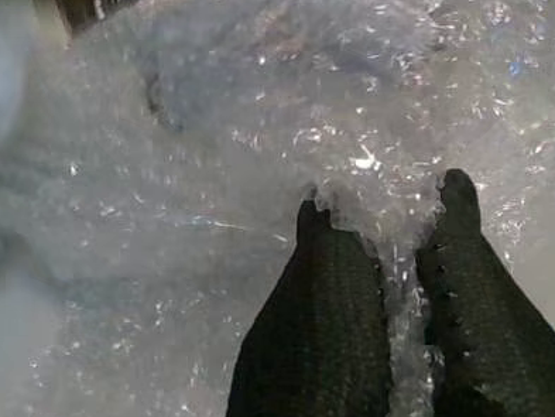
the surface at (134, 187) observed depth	0.135 metres.
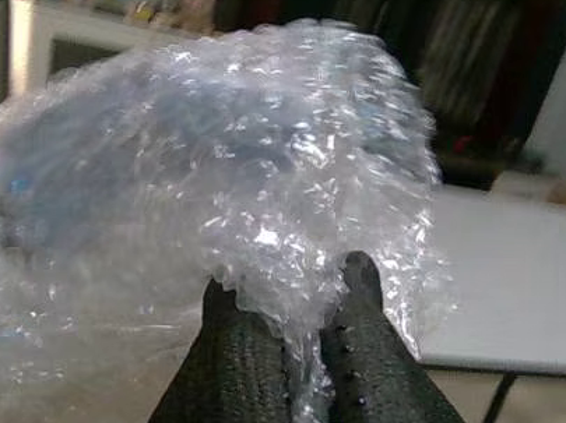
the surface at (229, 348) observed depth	0.067 metres.
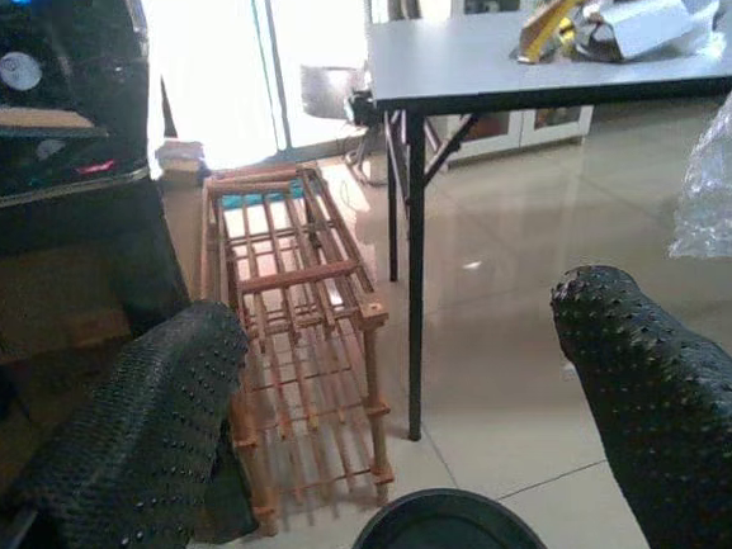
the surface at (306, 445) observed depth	1.020 metres.
